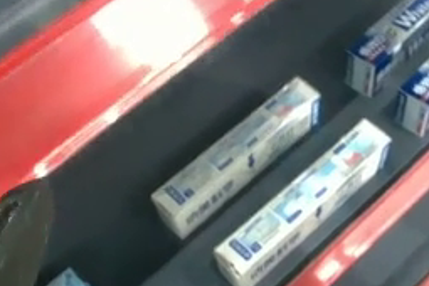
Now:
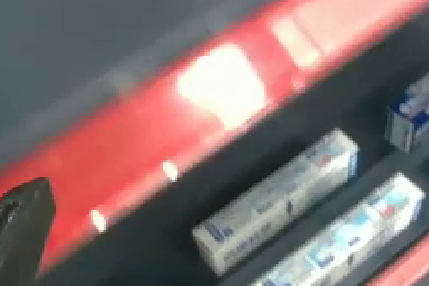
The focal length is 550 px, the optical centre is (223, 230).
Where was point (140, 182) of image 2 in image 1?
[78, 131]
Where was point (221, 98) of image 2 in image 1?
[159, 28]
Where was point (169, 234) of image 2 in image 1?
[127, 201]
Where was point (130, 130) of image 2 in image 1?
[52, 71]
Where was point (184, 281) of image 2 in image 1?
[146, 248]
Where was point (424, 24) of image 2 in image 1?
out of view
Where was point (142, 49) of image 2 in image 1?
out of view
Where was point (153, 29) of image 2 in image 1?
out of view
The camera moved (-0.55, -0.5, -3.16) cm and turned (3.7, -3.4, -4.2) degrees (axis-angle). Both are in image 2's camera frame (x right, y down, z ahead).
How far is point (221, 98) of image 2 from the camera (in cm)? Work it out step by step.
Match in image 1: (159, 28)
Lens distortion: small
Corrected for the turn = (159, 28) rotated by (-3.7, 3.4, 4.2) degrees = (206, 65)
Disparity in y = 65 - 98 = -33 px
Pixels from centre = 65 - 230 = -165 px
Depth = (focal length * move down - pixels from centre * move ahead) / disparity = (550 * (-0.5) - (-165) * (-3.16)) / (-33) = (-275 - 521.4) / (-33) = -796.4 / (-33) = 24.1 cm
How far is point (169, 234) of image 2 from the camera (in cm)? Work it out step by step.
Match in image 1: (127, 201)
Lens distortion: small
Corrected for the turn = (127, 201) rotated by (-3.7, 3.4, 4.2) degrees = (161, 231)
Disparity in x = 161 - 169 = -8 px, too small to triangulate
Estimated depth ≈ 67.5 cm
